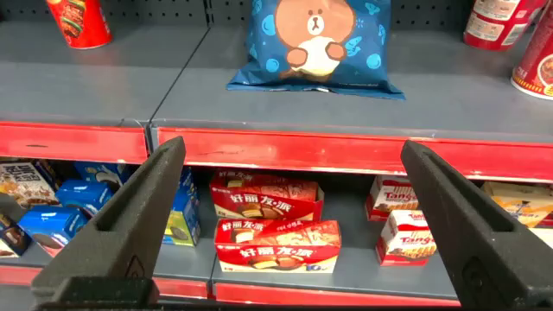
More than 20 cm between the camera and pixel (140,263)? no
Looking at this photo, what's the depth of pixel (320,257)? 54.7 cm
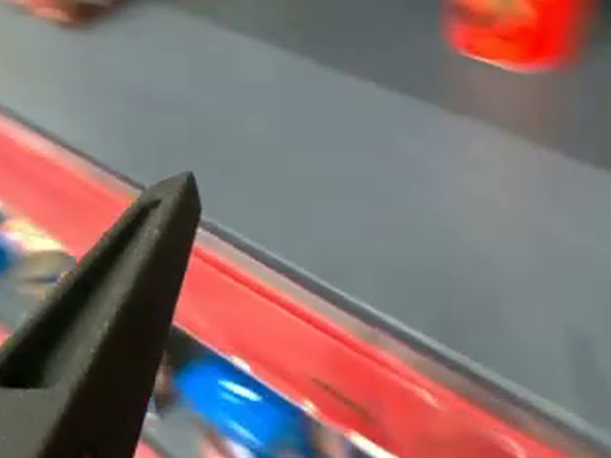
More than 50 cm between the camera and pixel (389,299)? no
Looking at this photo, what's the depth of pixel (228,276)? 29.4 cm
